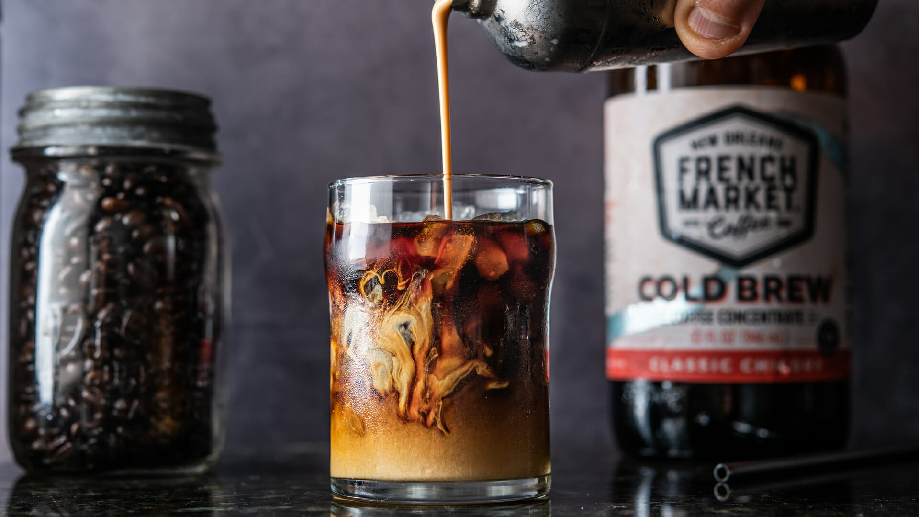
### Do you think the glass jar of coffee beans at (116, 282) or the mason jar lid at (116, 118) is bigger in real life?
Going by longest dimension, the larger of the glass jar of coffee beans at (116, 282) and the mason jar lid at (116, 118) is the glass jar of coffee beans.

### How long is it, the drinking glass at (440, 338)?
A ruler laid along the drinking glass at (440, 338) would read about 10.0cm.

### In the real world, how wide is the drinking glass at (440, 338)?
The drinking glass at (440, 338) is approximately 6.7cm in width.

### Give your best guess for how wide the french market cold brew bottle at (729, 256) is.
The span of the french market cold brew bottle at (729, 256) from edge to edge is 9.3cm.

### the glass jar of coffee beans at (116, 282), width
To grasp the glass jar of coffee beans at (116, 282), the gripper must open about 7.9cm.

